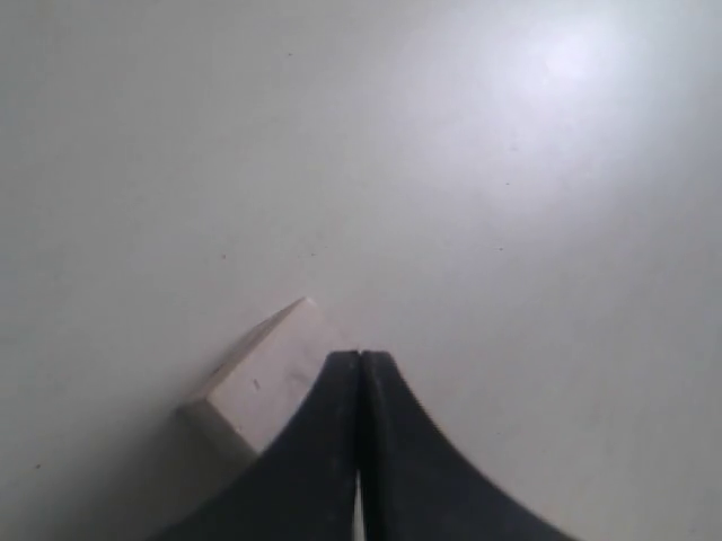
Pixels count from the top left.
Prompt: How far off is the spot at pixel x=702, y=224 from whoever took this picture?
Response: I'd estimate 14 inches.

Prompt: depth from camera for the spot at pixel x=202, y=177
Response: About 8 inches from the camera.

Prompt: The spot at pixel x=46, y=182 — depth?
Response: Estimated at 7 inches.

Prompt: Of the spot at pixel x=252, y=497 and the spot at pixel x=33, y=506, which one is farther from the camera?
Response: the spot at pixel x=33, y=506

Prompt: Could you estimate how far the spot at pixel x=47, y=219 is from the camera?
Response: Roughly 7 inches from the viewpoint.

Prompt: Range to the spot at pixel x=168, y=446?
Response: It's roughly 7 inches from the lens.

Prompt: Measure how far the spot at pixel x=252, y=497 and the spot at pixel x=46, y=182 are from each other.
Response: Close to 6 inches.

